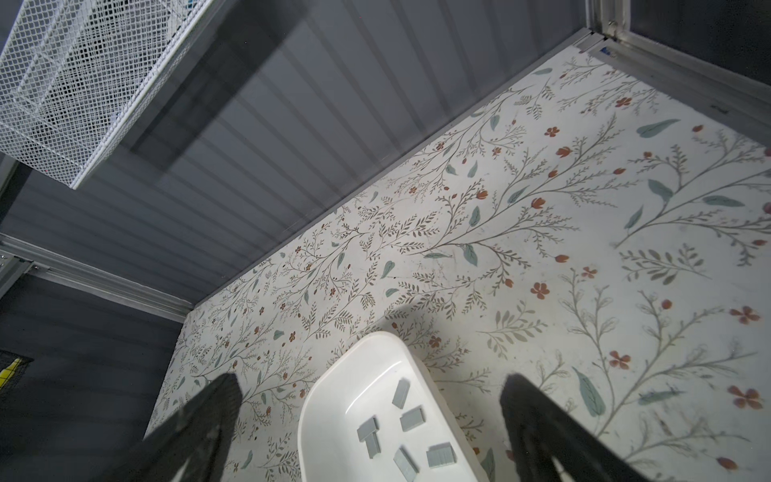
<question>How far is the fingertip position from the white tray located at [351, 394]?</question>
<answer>28.6 cm</answer>
